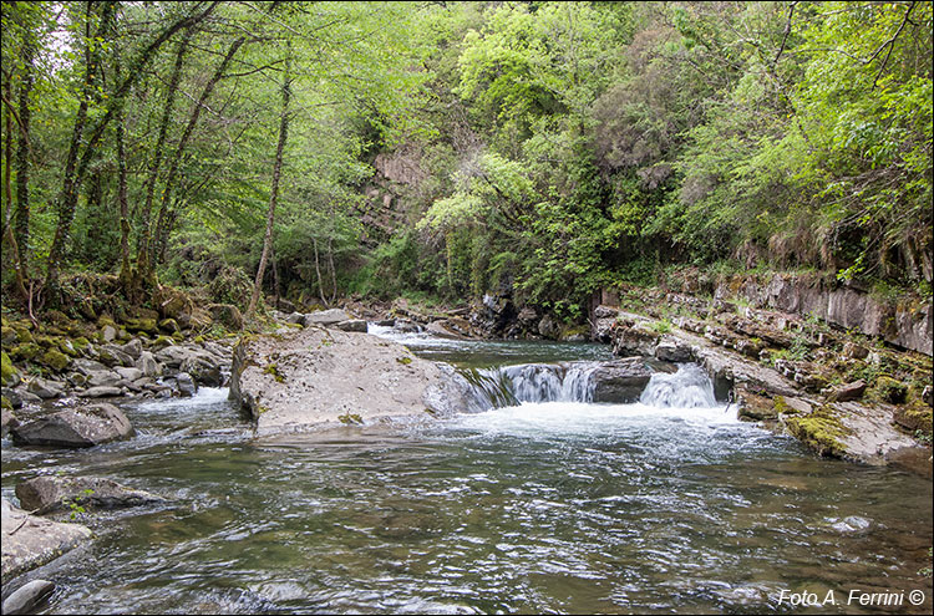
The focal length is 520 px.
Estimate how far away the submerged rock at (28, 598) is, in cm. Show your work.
Edges: (3, 614), (51, 581)
Physical size ≈ 33.3 cm
Apparent size = √((51 − 3)² + (614 − 581)²) = 58 px
Depth = focal length × physical size / apparent size = 520 × 33.3 / 58 = 298.6 cm
